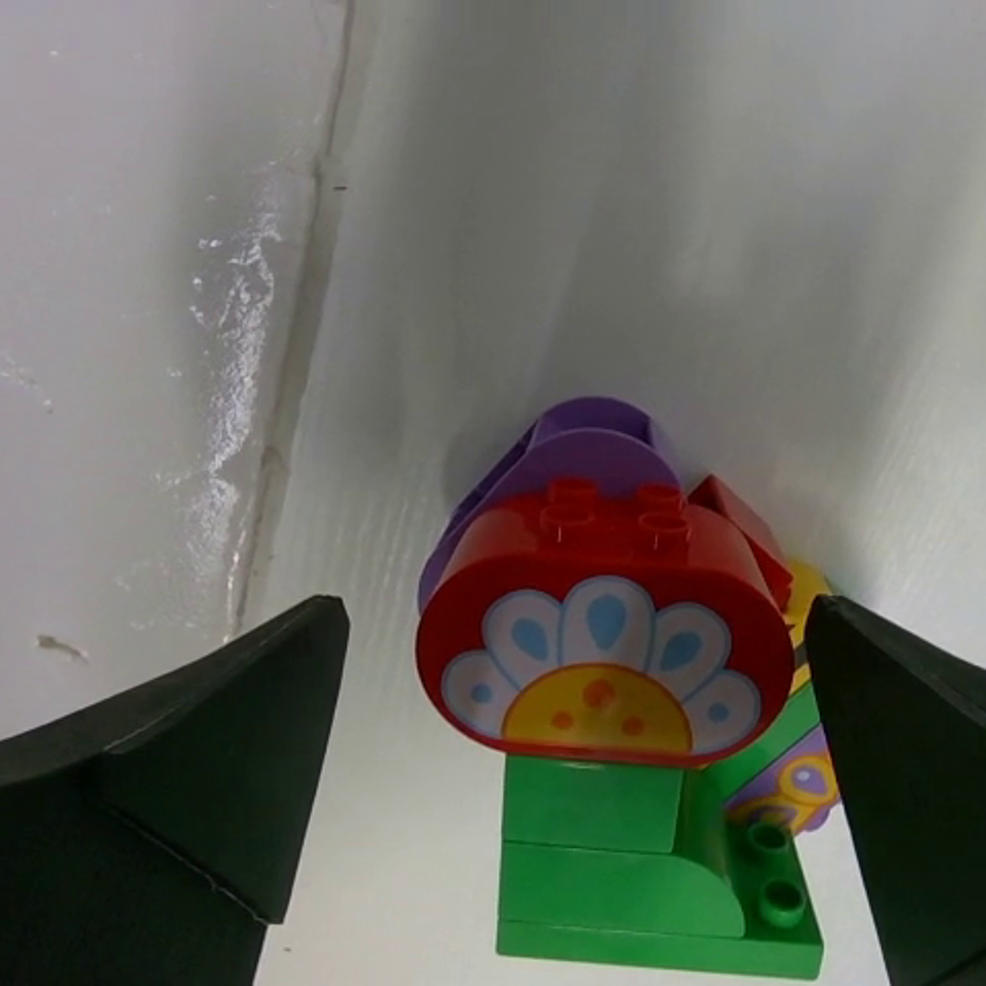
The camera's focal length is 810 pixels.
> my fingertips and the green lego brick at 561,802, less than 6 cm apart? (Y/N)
Y
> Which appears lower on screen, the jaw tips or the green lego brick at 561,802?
the green lego brick at 561,802
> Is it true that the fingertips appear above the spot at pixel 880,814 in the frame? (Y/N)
Y
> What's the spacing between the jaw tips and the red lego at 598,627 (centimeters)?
1.8
